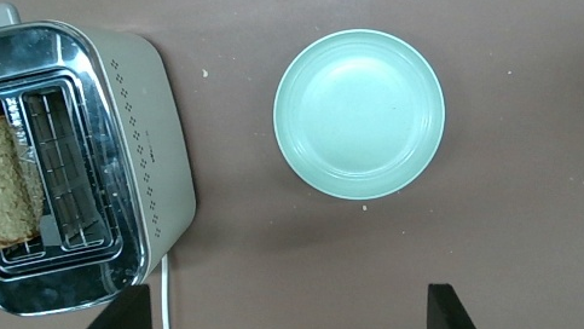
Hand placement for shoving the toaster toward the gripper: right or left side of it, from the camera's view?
left
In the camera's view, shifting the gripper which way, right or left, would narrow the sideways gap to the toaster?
left
